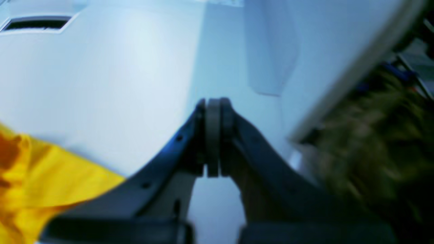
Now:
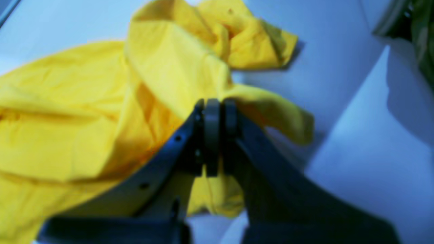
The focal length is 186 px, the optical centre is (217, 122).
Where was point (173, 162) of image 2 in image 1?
on the gripper
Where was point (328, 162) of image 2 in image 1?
out of view
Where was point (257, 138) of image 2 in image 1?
on the gripper
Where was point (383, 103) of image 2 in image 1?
hidden
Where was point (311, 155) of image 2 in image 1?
out of view
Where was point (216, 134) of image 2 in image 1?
on the gripper
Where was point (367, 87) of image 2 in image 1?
hidden
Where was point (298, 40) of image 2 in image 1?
hidden
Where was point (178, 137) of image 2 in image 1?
on the gripper
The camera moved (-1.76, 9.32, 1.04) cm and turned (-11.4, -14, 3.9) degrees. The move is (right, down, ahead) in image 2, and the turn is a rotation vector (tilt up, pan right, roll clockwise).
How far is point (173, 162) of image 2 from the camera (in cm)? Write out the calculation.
Same point in image 1: it moves with the camera, so can't triangulate
Depth: about 7.0 cm
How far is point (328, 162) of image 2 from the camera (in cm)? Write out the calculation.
Same point in image 1: out of view, so can't triangulate
Depth: about 20.8 cm
